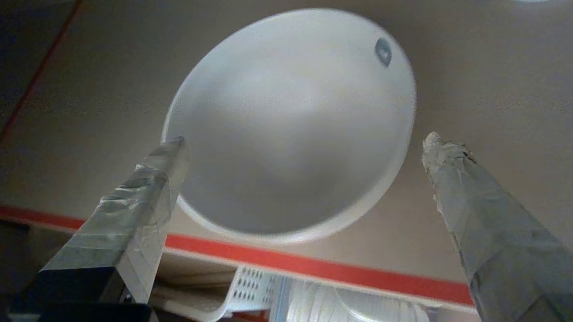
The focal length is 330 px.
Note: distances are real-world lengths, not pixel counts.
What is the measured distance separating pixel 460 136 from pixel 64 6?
45.5 centimetres

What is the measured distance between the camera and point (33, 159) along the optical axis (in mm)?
288

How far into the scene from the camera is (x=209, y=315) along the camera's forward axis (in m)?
0.400

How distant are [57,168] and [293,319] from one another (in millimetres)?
271

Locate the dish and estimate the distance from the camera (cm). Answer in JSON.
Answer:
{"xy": [291, 127], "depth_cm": 18.4}

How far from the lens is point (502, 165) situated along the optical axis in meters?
0.160

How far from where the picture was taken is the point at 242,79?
0.604ft

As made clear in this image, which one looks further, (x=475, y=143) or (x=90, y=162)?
(x=90, y=162)

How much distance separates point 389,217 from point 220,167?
9.0 centimetres

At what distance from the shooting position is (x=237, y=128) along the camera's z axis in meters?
0.181

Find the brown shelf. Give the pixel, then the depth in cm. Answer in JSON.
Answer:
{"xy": [490, 81], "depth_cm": 18.0}

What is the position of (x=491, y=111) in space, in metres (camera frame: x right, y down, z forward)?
(0.108, -0.026, 0.173)

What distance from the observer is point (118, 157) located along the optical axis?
252mm

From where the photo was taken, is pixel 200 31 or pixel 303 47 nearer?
pixel 303 47

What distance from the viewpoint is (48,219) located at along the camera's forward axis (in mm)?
252

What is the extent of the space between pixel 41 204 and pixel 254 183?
20.5 cm

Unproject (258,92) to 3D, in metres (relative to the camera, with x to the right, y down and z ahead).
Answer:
(-0.016, -0.039, 0.186)

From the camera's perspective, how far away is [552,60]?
0.173 m

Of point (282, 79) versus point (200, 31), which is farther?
point (200, 31)
